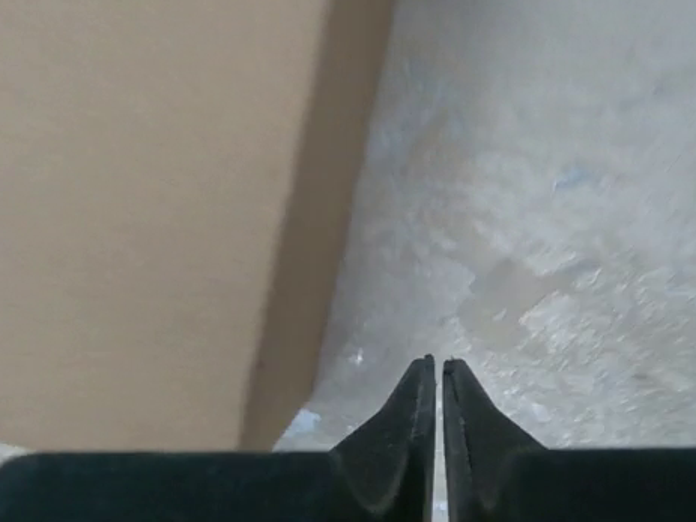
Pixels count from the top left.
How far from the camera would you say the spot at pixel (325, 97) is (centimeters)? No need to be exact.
14
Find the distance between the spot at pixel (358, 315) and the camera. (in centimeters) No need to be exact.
21
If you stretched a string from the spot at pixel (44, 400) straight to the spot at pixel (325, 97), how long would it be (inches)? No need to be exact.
4
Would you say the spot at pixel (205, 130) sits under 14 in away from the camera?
Yes
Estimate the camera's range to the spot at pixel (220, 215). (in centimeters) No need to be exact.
14
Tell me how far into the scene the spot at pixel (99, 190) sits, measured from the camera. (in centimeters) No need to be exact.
15
